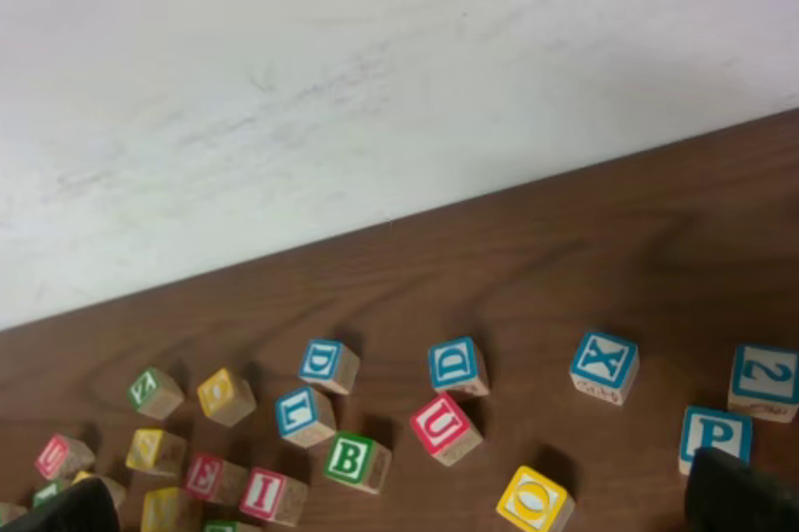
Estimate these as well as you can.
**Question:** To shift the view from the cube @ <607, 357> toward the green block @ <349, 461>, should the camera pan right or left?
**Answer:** Left.

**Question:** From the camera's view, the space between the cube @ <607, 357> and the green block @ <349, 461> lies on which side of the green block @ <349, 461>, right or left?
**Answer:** Right.

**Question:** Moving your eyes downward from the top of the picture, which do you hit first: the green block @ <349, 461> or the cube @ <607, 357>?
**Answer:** The cube.

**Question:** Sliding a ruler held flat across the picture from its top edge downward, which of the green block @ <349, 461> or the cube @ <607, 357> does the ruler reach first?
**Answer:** The cube.

